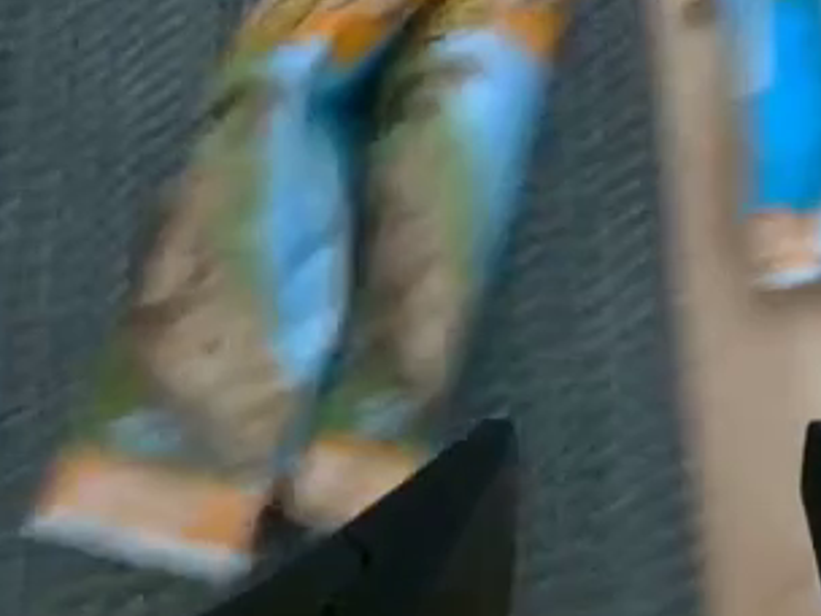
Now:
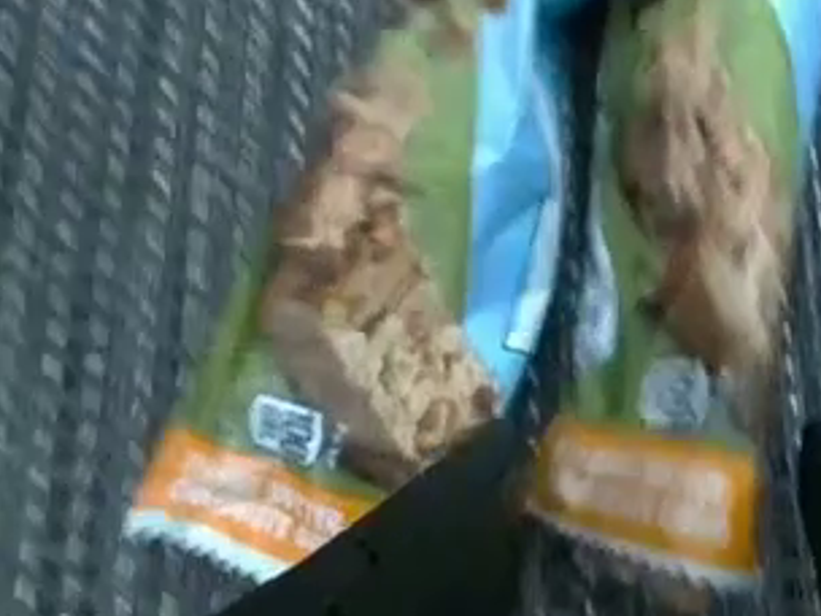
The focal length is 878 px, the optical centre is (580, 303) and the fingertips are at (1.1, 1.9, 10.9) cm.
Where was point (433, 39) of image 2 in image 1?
[235, 135]
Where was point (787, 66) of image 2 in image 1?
[482, 179]
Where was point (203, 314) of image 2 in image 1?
[48, 339]
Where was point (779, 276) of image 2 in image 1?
[462, 330]
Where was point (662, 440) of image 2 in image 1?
[375, 446]
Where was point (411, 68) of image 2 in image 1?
[221, 160]
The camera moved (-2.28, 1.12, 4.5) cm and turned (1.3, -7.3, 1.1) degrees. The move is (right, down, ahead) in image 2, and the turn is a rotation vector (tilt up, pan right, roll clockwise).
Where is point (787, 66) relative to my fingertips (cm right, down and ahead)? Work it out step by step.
Same point in image 1: (482, 179)
Lens distortion: small
Without the rotation = (482, 179) rotated by (-1.3, 7.3, -1.1) degrees = (592, 201)
Shift in x = 592 - 787 = -195 px
Pixels from centre = 592 - 580 = 12 px
Depth = (focal length × move right - pixels from centre × move ahead) / shift = (878 × (-2.28) - 12 × 4.5) / (-195) = (-2001.84 - 54) / (-195) = -2055.84 / (-195) = 10.5 cm
Right of the camera = (x - centre x) × depth / focal length = (787 - 580) × 10.5 / 878 = 2.5 cm
Down from the camera = (y - centre y) × depth / focal length = (66 - 303) × 10.5 / 878 = -2.8 cm
Offset = (right, down, depth) - fingertips = (2.5, -2.8, 10.5) - (1.1, 1.9, 10.9) = (1.4, -4.7, -0.4) cm
Would closing now pinch that exact spot? no
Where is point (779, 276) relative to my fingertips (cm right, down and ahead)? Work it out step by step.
Same point in image 1: (462, 330)
Lens distortion: small
Without the rotation = (462, 330) rotated by (-1.3, 7.3, -1.1) degrees = (575, 351)
Shift in x = 575 - 779 = -204 px
Pixels from centre = 575 - 580 = -5 px
Depth = (focal length × move right - pixels from centre × move ahead) / shift = (878 × (-2.28) - (-5) × 4.5) / (-204) = (-2001.84 - (-22.5)) / (-204) = -1979.34 / (-204) = 9.7 cm
Right of the camera = (x - centre x) × depth / focal length = (779 - 580) × 9.7 / 878 = 2.2 cm
Down from the camera = (y - centre y) × depth / focal length = (276 - 303) × 9.7 / 878 = -0.3 cm
Offset = (right, down, depth) - fingertips = (2.2, -0.3, 9.7) - (1.1, 1.9, 10.9) = (1.1, -2.2, -1.2) cm
Would closing now pinch that exact spot? no
